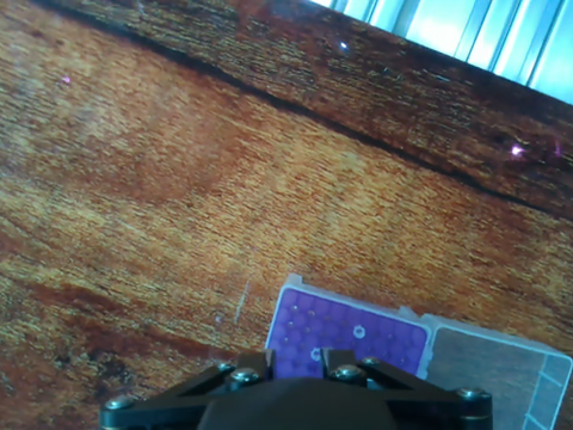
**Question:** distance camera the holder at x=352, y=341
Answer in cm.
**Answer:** 29 cm.

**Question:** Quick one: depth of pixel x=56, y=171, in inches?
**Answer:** 13 in.

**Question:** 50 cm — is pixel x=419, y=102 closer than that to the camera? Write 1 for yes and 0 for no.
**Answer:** 1

